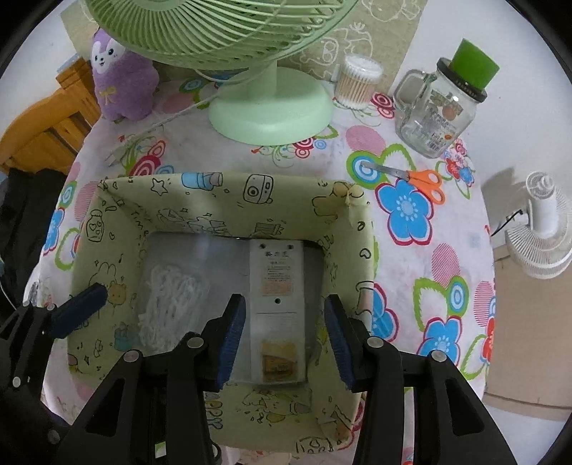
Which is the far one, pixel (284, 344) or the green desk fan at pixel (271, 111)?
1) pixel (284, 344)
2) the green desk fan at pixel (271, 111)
2) the green desk fan at pixel (271, 111)
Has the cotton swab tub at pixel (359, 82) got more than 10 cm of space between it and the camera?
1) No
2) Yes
2) Yes
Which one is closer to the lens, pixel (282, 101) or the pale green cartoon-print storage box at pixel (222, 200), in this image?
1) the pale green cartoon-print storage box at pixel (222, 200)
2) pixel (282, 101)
1) the pale green cartoon-print storage box at pixel (222, 200)
